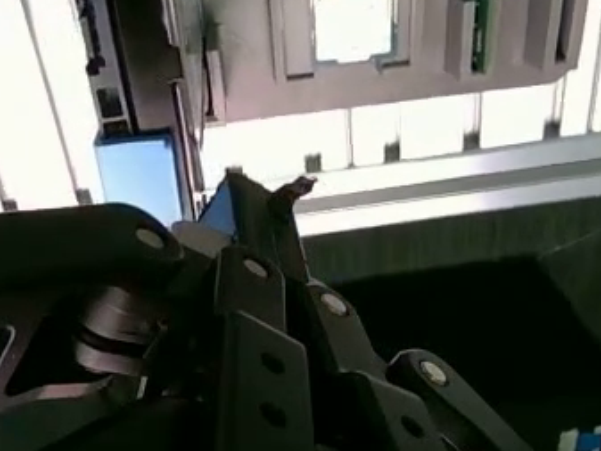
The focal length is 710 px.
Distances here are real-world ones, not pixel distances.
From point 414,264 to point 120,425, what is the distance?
4.417ft

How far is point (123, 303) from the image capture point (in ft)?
0.35

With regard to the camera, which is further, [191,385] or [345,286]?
[345,286]

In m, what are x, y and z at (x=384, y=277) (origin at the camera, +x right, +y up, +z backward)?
(0.159, -0.103, -1.413)

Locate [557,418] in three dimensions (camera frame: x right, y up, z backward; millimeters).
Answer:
(381, -290, -1102)

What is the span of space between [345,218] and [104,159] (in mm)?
215

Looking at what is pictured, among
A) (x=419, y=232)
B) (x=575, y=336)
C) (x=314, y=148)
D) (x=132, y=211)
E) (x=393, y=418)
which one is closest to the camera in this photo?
(x=393, y=418)

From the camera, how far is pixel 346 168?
0.37m

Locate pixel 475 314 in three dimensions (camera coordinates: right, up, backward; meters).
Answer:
(0.303, -0.159, -1.289)

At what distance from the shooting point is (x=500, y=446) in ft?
0.36

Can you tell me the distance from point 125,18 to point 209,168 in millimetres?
193

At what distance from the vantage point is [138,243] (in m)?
0.11

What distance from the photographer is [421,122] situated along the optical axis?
0.36m

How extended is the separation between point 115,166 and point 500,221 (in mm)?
1264

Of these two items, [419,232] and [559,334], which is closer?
[559,334]

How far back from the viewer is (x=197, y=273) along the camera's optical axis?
0.12 m

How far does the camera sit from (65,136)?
340 mm

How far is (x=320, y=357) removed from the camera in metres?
0.11

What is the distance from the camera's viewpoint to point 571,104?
0.37m

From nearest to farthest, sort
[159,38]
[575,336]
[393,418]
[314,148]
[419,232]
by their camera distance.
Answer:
[393,418] < [159,38] < [314,148] < [575,336] < [419,232]

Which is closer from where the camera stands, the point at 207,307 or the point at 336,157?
the point at 207,307

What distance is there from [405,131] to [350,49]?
62mm

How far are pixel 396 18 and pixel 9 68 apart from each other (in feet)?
0.58
